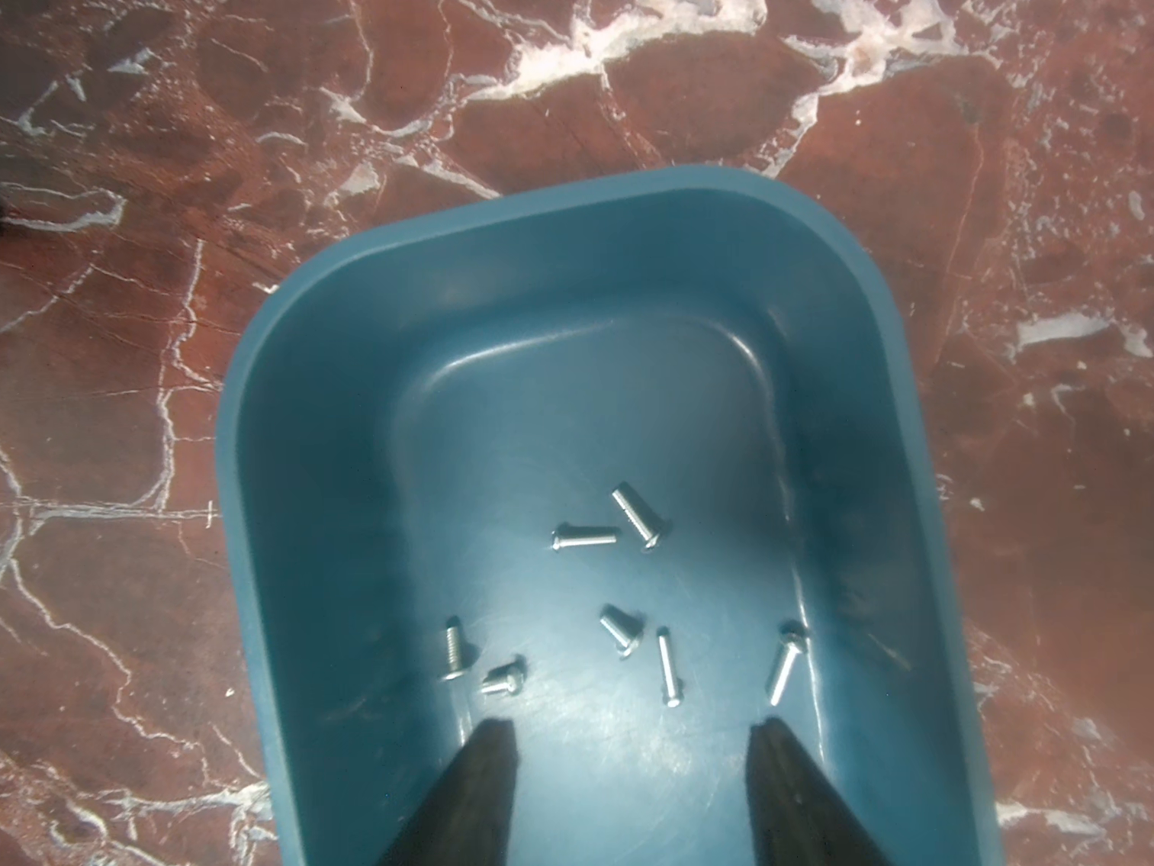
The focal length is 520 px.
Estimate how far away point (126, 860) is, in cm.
18.8
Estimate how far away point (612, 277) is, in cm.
16.4
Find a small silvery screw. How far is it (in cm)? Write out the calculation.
Position in the image: (664, 634)
Edge pixels: (665, 628), (675, 706)
Span in pixels = √((675 − 665)² + (706 − 628)²) = 79 px
Actual span ≈ 2.7 cm
Depth = focal length × actual span ÷ span in pixels = 520 × 2.7 ÷ 79 = 17.8 cm
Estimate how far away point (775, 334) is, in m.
0.175
